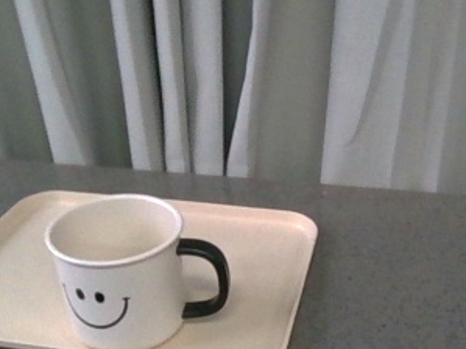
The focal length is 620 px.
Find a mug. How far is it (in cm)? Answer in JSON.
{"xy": [116, 246], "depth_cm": 48.1}
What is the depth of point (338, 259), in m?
0.560
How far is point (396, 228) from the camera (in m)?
0.606
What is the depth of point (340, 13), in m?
0.574
